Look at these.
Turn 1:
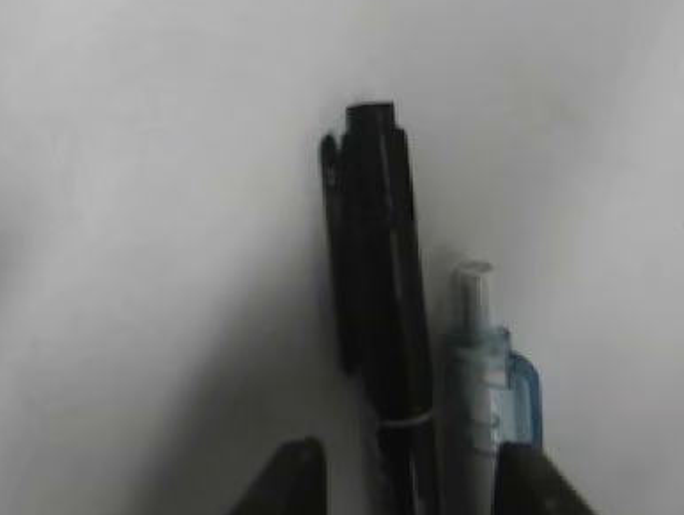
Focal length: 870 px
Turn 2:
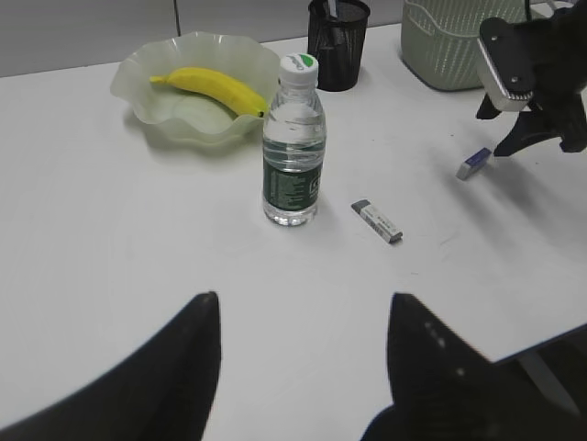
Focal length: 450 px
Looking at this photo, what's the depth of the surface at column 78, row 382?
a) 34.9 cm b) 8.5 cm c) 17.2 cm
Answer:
a
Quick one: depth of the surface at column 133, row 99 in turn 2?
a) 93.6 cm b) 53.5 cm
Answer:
b
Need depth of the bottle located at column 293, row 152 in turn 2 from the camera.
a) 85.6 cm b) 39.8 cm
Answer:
b
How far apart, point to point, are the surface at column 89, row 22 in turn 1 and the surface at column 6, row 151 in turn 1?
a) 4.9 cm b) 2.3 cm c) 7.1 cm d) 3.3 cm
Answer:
b
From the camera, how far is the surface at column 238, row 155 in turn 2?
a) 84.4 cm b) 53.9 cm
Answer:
b
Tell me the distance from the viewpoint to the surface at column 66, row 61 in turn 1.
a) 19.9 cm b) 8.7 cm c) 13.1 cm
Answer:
c
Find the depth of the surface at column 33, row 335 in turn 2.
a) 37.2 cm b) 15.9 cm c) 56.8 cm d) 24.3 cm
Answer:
a
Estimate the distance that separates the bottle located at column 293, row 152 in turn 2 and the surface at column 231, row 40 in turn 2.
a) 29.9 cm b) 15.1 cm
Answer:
a
